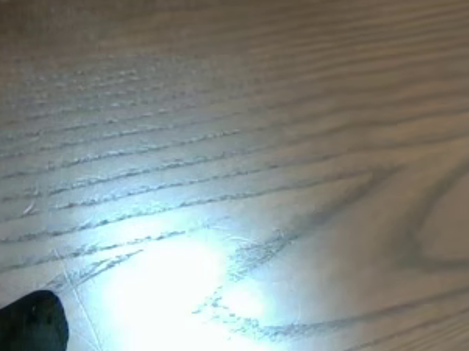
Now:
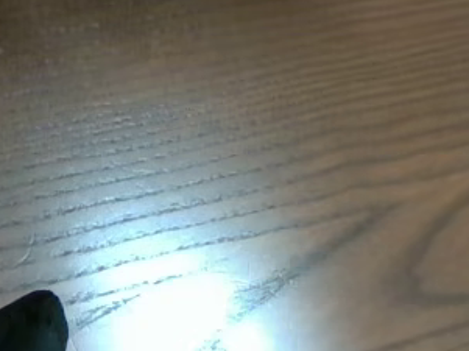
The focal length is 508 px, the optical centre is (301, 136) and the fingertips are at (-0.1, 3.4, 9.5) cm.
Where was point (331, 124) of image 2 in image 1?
[335, 84]
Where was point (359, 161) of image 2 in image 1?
[362, 123]
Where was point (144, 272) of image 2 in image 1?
[146, 227]
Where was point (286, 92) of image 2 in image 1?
[290, 51]
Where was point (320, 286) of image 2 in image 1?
[321, 247]
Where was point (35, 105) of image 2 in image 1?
[40, 55]
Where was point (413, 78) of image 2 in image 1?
[419, 41]
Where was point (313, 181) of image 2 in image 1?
[316, 142]
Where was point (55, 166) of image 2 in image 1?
[60, 117]
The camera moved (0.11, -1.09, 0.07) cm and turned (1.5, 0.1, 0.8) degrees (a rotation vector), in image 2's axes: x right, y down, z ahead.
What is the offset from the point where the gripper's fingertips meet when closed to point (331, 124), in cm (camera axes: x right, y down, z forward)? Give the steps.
In image 1: (335, 84)
Lens distortion: small
With the camera's turn undone = (335, 84) rotated by (-1.5, -0.1, -0.8) degrees = (333, 97)
Parallax in y = 97 − 124 = -27 px
Pixels from centre = 97 − 136 = -39 px
Depth = (focal length × move down − pixels from centre × move ahead) ÷ parallax = (508 × (-1.09) − (-39) × 0.07) ÷ (-27) = (-553.72 − (-2.73)) ÷ (-27) = -550.99 ÷ (-27) = 20.4 cm
Right of the camera = (x − centre x) × depth ÷ focal length = (331 − 301) × 20.4 ÷ 508 = 1.2 cm
Down from the camera = (y − centre y) × depth ÷ focal length = (124 − 136) × 20.4 ÷ 508 = -0.5 cm
Offset = (right, down, depth) − fingertips = (1.2, -0.5, 20.4) − (-0.1, 3.4, 9.5) = (1.3, -3.9, 10.9) cm
Is that point where the fingertips would close? no
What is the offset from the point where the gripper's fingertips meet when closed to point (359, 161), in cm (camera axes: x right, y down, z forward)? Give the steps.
In image 1: (362, 123)
Lens distortion: small
With the camera's turn undone = (362, 123) rotated by (-1.5, -0.1, -0.8) degrees = (361, 135)
Parallax in y = 135 − 161 = -26 px
Pixels from centre = 135 − 136 = -1 px
Depth = (focal length × move down − pixels from centre × move ahead) ÷ parallax = (508 × (-1.09) − (-1) × 0.07) ÷ (-26) = (-553.72 − (-0.07)) ÷ (-26) = -553.65 ÷ (-26) = 21.3 cm
Right of the camera = (x − centre x) × depth ÷ focal length = (359 − 301) × 21.3 ÷ 508 = 2.4 cm
Down from the camera = (y − centre y) × depth ÷ focal length = (161 − 136) × 21.3 ÷ 508 = 1.0 cm
Offset = (right, down, depth) − fingertips = (2.4, 1.0, 21.3) − (-0.1, 3.4, 9.5) = (2.5, -2.4, 11.8) cm
Is that point where the fingertips would close? no
